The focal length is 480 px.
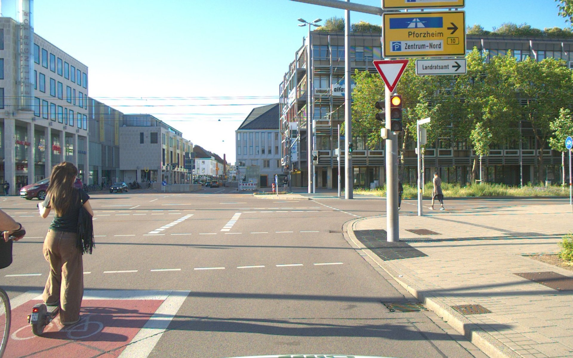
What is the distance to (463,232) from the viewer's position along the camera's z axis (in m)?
12.8

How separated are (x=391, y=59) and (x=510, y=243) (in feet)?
15.3

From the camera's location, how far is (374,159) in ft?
222

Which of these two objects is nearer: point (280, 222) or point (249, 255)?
point (249, 255)

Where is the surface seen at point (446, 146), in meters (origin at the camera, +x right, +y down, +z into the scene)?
(19.54, -3.62, 60.49)

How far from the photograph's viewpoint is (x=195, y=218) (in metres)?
17.5

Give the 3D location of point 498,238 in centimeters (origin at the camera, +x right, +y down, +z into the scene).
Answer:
(476, 136, 1105)

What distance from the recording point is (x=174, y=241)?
1117 cm

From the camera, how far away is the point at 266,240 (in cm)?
1160

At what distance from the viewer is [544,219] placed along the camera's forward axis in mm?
15600

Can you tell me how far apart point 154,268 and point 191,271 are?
65cm

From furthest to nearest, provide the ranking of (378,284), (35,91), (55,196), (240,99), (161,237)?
1. (35,91)
2. (240,99)
3. (161,237)
4. (378,284)
5. (55,196)

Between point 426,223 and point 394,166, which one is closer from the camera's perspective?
point 426,223

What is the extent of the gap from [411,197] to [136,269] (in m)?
23.3

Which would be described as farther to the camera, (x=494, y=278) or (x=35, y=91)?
(x=35, y=91)

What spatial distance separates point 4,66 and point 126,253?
61843mm

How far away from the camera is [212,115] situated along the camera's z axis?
1328 inches

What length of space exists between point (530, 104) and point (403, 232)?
184 ft

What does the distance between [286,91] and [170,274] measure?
73.7 m

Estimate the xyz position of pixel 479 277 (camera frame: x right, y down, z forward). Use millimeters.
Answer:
(2744, 1416, 7040)

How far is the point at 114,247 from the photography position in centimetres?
1025

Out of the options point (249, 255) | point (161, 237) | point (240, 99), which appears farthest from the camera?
point (240, 99)

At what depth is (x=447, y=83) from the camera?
197 feet
